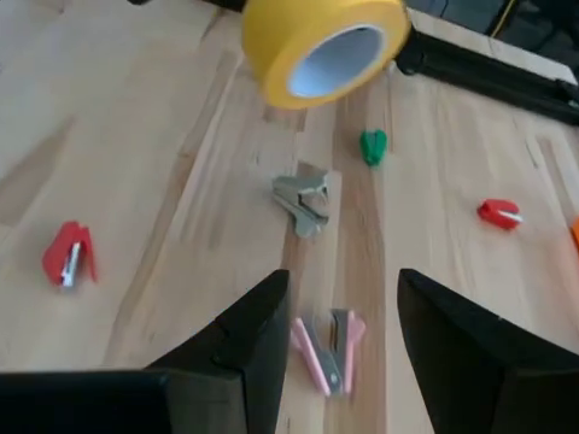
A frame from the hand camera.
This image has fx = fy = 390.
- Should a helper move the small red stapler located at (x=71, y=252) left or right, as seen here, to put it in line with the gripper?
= right
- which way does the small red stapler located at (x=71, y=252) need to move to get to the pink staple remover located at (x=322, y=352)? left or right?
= right
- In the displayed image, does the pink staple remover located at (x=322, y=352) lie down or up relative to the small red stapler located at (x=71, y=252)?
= down
